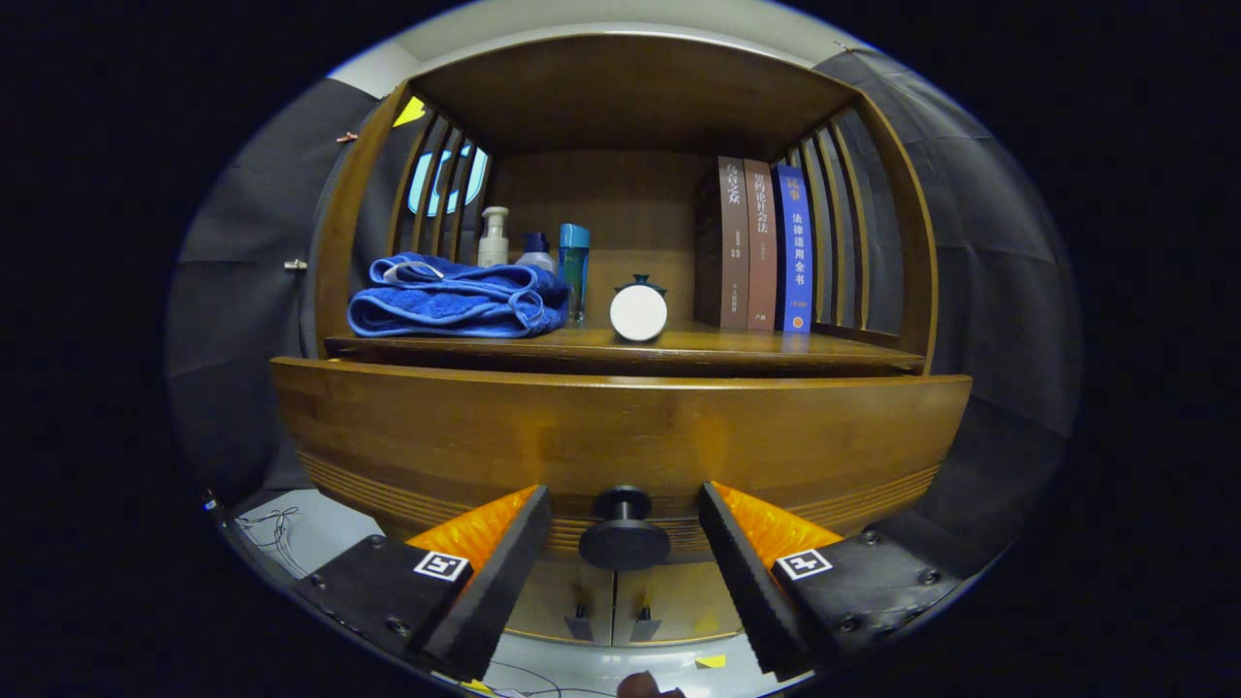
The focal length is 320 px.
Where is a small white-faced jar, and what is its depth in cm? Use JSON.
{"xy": [638, 310], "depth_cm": 20.4}
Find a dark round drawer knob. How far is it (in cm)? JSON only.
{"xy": [623, 536], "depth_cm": 11.2}
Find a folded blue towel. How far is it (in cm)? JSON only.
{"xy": [456, 299], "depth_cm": 20.7}
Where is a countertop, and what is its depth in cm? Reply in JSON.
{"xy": [708, 349], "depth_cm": 18.7}
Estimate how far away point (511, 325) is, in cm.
21.7
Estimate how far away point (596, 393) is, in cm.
13.2
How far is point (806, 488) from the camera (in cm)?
14.9
